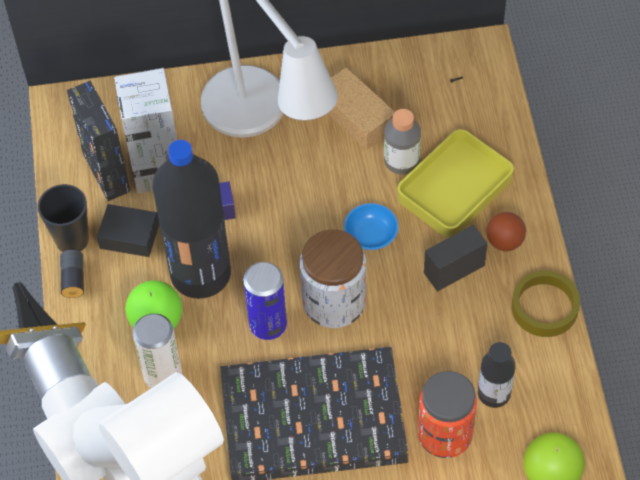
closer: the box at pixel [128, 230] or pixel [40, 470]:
the box at pixel [128, 230]
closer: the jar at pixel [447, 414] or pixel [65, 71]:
the jar at pixel [447, 414]
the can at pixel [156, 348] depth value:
2.21 m
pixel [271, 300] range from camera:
2.26 m
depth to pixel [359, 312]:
2.35 m
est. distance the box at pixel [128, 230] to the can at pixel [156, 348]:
0.27 m
